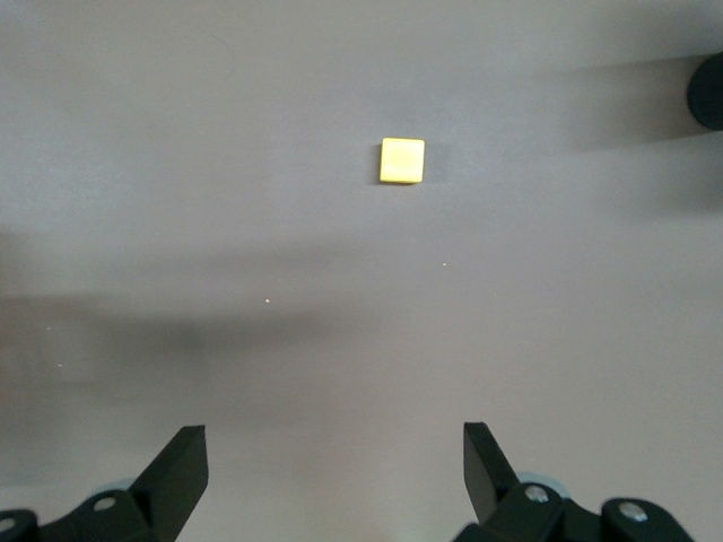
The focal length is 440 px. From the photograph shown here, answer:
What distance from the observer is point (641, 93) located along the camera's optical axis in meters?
0.546

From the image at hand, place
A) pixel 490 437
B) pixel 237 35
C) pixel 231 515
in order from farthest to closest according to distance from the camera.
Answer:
pixel 231 515, pixel 237 35, pixel 490 437

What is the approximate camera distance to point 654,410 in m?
0.624

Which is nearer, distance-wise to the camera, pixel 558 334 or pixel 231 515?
pixel 558 334

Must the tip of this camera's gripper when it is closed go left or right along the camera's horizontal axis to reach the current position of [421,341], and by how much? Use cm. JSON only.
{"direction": "right", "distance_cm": 9.1}

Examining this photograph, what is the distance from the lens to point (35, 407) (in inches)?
24.86

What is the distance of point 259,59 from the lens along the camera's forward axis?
0.545m

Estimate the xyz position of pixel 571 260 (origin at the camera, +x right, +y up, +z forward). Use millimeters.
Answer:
(278, 17, 586)

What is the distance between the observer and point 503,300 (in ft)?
1.958

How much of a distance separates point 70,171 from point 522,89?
595 mm

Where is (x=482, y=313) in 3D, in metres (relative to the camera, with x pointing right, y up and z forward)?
(0.163, -0.056, 0.600)

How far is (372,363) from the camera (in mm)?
614

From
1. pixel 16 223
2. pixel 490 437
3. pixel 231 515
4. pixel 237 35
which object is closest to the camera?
pixel 490 437

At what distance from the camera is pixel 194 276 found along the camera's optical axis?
0.595 meters

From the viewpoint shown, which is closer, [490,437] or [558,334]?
[490,437]

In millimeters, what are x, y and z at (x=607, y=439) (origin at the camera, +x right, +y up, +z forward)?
(354, -244, 633)

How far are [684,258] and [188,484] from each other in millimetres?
667

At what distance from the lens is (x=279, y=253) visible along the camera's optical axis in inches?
23.15

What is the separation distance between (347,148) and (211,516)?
1.906ft

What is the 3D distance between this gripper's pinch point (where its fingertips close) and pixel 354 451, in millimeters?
517

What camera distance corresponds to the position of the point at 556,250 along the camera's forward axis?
0.584 metres

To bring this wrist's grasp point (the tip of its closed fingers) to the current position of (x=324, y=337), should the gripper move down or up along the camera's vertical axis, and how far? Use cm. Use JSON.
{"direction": "down", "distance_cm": 3.0}

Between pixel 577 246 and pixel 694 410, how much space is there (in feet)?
0.994

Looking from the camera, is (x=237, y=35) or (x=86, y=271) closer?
(x=237, y=35)

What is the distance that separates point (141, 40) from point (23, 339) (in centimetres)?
44.3

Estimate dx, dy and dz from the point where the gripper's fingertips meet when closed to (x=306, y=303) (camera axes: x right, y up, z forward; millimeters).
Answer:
(-68, 18, 436)

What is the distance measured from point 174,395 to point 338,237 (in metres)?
0.330
